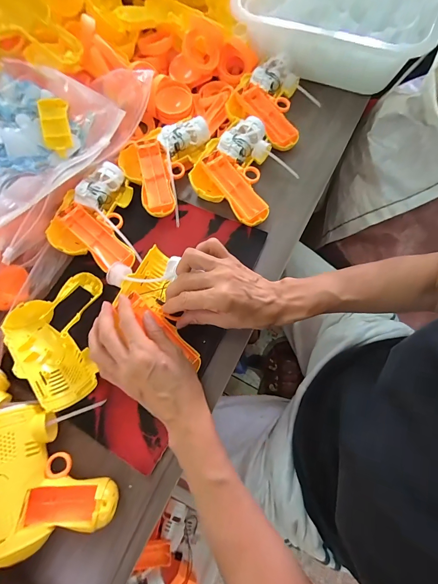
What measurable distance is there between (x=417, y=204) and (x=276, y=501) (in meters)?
0.50

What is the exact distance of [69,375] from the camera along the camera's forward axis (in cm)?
34.9

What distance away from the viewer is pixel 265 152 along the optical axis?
41.2 centimetres

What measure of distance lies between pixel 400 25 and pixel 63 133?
19.15 inches

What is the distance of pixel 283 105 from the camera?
44.6 cm

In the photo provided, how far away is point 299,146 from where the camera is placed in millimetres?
443

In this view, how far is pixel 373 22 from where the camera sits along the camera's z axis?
16.30 inches

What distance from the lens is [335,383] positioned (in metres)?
0.36

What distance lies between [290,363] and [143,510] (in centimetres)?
32.8

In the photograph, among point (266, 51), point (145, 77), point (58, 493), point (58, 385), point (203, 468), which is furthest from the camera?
point (266, 51)

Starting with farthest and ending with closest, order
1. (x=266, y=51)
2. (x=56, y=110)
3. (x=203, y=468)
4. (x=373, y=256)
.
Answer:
(x=373, y=256) > (x=266, y=51) > (x=56, y=110) > (x=203, y=468)

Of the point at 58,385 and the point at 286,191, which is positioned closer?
the point at 58,385

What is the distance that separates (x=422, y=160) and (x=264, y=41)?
0.30 m

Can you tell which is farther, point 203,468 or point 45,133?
point 45,133

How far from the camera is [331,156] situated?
0.45 meters

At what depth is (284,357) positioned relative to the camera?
55.0 centimetres

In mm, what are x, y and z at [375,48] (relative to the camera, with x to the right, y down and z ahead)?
(207, -322, 385)

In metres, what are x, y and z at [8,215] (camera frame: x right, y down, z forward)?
(-0.244, -0.089, 0.334)

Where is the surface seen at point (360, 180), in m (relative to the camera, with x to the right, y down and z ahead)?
(0.246, -0.193, 0.503)

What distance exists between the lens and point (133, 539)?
0.976ft

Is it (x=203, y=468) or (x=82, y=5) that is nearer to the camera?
(x=203, y=468)

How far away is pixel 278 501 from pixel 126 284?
354 mm

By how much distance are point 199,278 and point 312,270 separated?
309 mm
